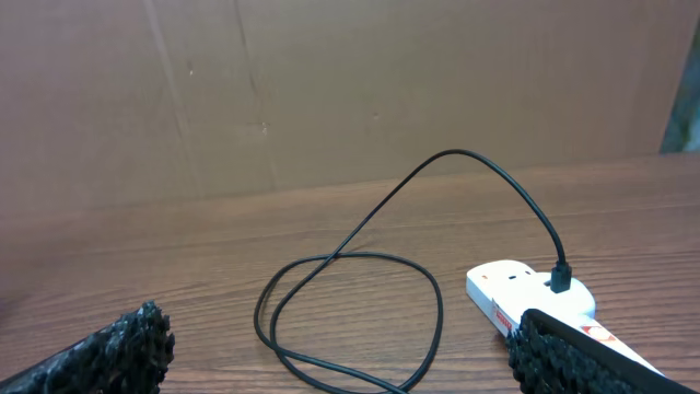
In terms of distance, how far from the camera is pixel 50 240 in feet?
1.918

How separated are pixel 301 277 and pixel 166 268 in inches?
7.56

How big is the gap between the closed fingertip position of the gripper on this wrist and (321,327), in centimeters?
26.1

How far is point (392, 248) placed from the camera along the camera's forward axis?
1.449 feet

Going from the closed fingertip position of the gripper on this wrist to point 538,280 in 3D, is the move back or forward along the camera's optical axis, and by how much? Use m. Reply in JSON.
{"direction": "forward", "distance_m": 0.183}

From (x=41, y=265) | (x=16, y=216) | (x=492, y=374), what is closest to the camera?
(x=492, y=374)

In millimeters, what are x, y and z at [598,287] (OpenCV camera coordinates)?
(243, 88, 339)

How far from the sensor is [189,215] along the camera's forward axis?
1.979 ft

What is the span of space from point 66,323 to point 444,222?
0.465 meters

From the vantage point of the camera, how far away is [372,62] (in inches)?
21.80

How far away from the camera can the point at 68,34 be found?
558 mm

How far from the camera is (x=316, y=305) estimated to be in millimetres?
367

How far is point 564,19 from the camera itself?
512 millimetres

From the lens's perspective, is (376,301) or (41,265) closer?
(376,301)

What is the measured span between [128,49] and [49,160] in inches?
10.86

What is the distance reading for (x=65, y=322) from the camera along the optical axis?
1.287 ft

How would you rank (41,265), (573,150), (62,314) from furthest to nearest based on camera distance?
(573,150), (41,265), (62,314)

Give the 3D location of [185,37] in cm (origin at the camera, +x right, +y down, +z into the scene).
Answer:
(-25.3, -24.7, 55.2)

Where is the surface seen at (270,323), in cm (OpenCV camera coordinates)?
(-7.5, 12.6, 35.0)

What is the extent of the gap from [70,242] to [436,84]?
641 mm

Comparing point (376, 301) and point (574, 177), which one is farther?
point (574, 177)

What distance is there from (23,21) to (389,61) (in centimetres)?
57.9

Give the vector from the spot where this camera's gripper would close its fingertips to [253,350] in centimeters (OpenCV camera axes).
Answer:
(-8.6, 10.7, 22.9)

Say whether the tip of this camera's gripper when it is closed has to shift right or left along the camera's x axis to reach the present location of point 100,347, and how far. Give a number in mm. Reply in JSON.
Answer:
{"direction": "left", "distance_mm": 49}

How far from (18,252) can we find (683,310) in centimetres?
85.2

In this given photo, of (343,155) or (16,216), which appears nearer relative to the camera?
(343,155)

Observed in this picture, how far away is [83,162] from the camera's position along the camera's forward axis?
25.58 inches
